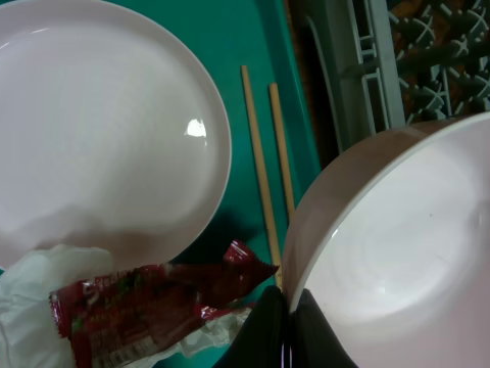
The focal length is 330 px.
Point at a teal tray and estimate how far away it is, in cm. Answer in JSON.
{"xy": [233, 32], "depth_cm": 24.7}
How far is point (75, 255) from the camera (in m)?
0.207
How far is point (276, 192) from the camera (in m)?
0.268
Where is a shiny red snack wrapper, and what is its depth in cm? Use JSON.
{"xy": [127, 312], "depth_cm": 20.8}
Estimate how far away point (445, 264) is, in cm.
14.6
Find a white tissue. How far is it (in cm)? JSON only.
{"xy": [15, 318], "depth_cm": 20.1}
